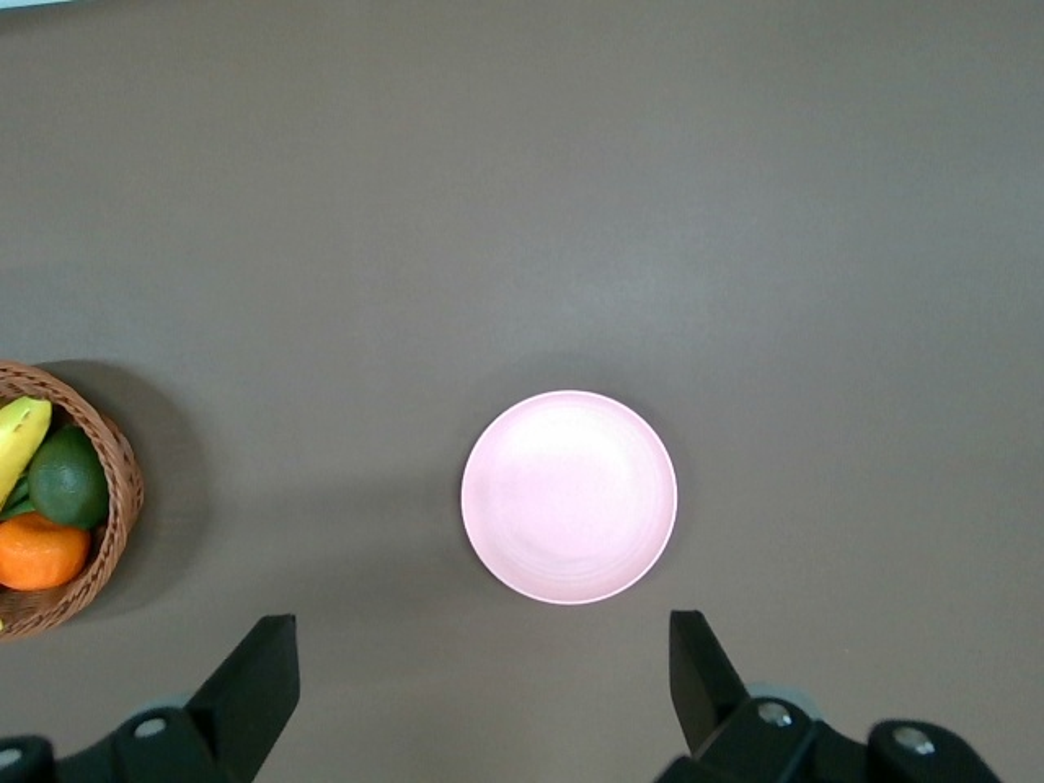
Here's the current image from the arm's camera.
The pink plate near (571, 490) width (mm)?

About 195 mm

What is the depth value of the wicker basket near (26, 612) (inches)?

About 21.5 in

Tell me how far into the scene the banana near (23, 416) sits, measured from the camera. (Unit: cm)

About 51.6 cm

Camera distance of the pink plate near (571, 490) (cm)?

About 59.4 cm

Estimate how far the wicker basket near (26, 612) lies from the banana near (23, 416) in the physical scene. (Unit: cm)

About 17.5 cm

